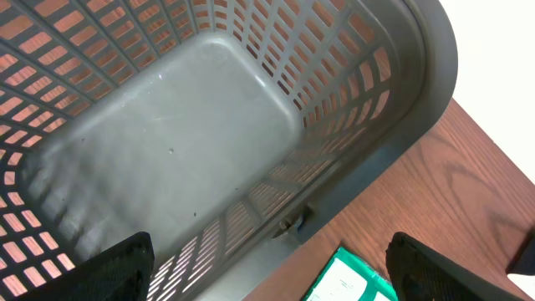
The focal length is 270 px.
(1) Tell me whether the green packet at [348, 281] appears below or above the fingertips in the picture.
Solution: below
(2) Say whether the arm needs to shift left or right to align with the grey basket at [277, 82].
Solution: right
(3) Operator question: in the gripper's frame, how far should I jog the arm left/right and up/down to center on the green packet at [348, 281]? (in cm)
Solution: right by 11.9 / down by 28.4
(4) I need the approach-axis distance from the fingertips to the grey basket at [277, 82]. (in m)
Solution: 0.361
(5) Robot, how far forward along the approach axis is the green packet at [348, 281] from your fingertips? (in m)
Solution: 0.209
